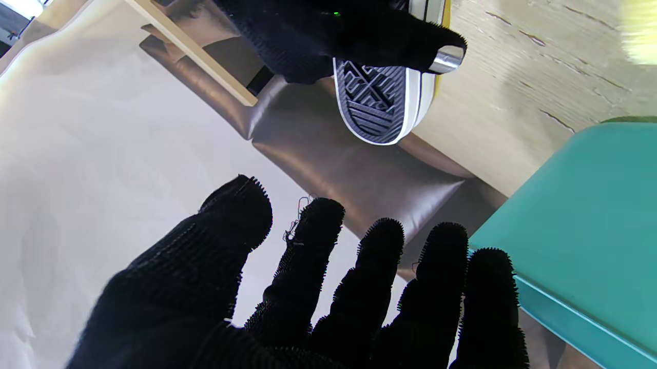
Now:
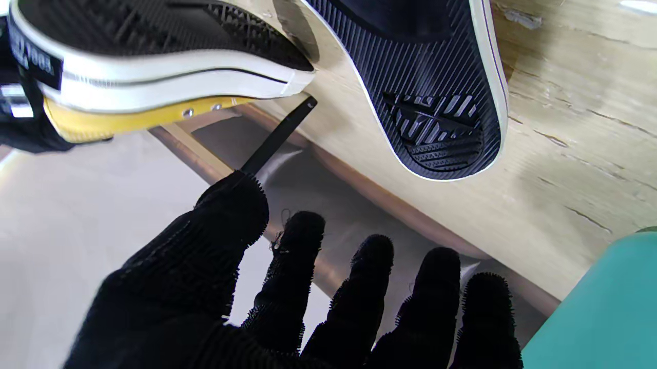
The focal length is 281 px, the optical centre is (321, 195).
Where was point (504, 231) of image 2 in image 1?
[488, 144]
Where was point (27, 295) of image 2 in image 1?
[46, 211]
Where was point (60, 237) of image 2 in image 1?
[69, 158]
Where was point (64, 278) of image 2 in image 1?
[79, 196]
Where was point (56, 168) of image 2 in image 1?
[54, 90]
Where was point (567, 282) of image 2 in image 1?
hidden
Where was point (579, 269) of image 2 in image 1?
hidden
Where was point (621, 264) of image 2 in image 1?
[573, 150]
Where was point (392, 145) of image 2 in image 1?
moved
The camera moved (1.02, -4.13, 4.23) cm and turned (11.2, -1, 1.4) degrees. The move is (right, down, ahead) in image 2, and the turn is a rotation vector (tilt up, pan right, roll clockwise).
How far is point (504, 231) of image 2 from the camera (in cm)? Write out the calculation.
In image 1: (488, 144)
Lens distortion: small
Without the rotation = (488, 144) rotated by (-11.2, 1, -1.4) degrees = (491, 195)
Parallax in y = 195 - 231 = -36 px
Pixels from centre = 195 - 195 = 0 px
Depth = (focal length * move down - pixels from centre * move ahead) / parallax = (281 * (-4.13) - 0 * 4.23) / (-36) = (-1160.53 - 0) / (-36) = -1160.53 / (-36) = 32.2 cm
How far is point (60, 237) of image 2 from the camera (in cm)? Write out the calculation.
In image 1: (69, 158)
Lens distortion: small
Without the rotation = (69, 158) rotated by (-11.2, 1, -1.4) degrees = (79, 219)
Parallax in x = 79 - 60 = 19 px
Pixels from centre = 79 - 321 = -242 px
Depth = (focal length * move right - pixels from centre * move ahead) / parallax = (281 * 1.02 - (-242) * 4.23) / 19 = (286.62 - (-1023.66)) / 19 = 1310.28 / 19 = 69.0 cm
